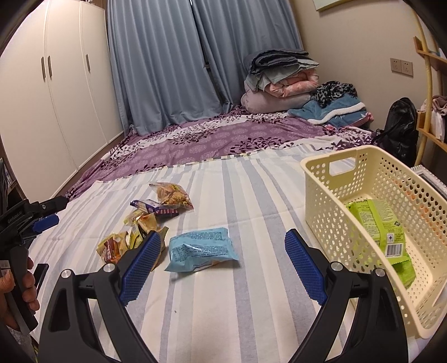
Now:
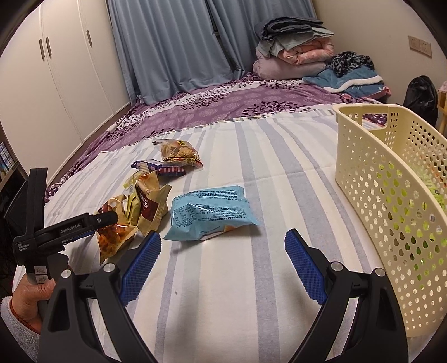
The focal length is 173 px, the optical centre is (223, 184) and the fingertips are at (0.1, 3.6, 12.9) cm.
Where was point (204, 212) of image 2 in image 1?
[196, 251]
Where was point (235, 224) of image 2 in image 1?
[220, 259]
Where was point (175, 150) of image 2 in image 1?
[170, 194]
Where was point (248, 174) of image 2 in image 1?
[231, 216]
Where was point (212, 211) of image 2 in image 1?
[202, 249]
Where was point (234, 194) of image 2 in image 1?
[219, 235]
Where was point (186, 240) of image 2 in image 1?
[181, 271]
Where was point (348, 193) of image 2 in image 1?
[315, 231]
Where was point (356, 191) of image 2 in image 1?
[325, 231]
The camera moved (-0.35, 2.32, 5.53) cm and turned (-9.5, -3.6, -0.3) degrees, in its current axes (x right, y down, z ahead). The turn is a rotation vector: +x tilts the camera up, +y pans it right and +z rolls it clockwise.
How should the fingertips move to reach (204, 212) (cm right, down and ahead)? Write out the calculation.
Same point in image 1: (196, 251)
Lens distortion: small
Without the rotation = (196, 251) rotated by (9.5, 3.6, 0.3) degrees = (208, 219)
Shift in y = 219 - 212 = 7 px, too small to triangulate
Estimated depth ≈ 18.0 cm
Right of the camera = (x - centre x) * depth / focal length = (204 - 223) * 18.0 / 173 = -2.0 cm
Down from the camera = (y - centre y) * depth / focal length = (212 - 184) * 18.0 / 173 = 2.9 cm
Offset = (right, down, depth) - fingertips = (-2.0, 2.9, 18.0) - (0.1, 3.6, 12.9) = (-2.1, -0.7, 5.1) cm
Is that point where the fingertips would close? no
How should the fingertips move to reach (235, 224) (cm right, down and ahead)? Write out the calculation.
Same point in image 1: (220, 259)
Lens distortion: small
Without the rotation = (220, 259) rotated by (9.5, 3.6, 0.3) degrees = (230, 227)
Shift in x = 230 - 235 = -5 px, too small to triangulate
Estimated depth ≈ 17.8 cm
Right of the camera = (x - centre x) * depth / focal length = (235 - 223) * 17.8 / 173 = 1.2 cm
Down from the camera = (y - centre y) * depth / focal length = (224 - 184) * 17.8 / 173 = 4.1 cm
Offset = (right, down, depth) - fingertips = (1.2, 4.1, 17.8) - (0.1, 3.6, 12.9) = (1.1, 0.5, 4.9) cm
Is that point where the fingertips would close? no
